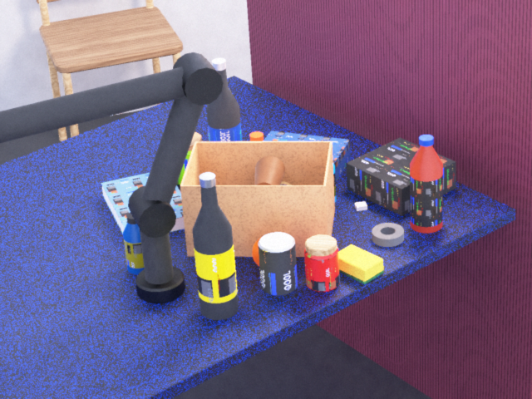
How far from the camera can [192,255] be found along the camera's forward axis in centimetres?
288.9

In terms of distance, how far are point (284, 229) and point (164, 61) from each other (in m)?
2.473

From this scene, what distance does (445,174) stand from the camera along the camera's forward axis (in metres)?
3.033

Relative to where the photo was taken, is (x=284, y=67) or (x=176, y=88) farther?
(x=284, y=67)

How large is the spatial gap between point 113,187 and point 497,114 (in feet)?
2.887

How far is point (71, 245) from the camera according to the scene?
2.958 metres

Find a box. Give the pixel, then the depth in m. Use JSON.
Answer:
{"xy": [391, 175], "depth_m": 3.002}

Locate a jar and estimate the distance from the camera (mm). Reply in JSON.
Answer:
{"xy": [322, 263], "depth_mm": 2699}

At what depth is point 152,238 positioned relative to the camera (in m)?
2.685

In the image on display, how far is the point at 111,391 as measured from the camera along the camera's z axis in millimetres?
2495

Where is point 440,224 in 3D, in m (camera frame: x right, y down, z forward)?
(0.373, 0.054, 2.919)

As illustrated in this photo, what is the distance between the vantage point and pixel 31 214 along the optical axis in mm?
3087

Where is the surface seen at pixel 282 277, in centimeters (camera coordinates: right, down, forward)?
(3.2, 15.5, 271.1)

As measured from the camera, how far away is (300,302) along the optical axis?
271.4 cm

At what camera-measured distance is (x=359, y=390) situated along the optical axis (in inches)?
143.97

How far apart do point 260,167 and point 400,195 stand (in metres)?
0.313

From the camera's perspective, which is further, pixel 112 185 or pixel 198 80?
pixel 112 185

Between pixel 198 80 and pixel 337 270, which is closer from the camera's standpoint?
pixel 198 80

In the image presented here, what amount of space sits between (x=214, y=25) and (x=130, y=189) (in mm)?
2191
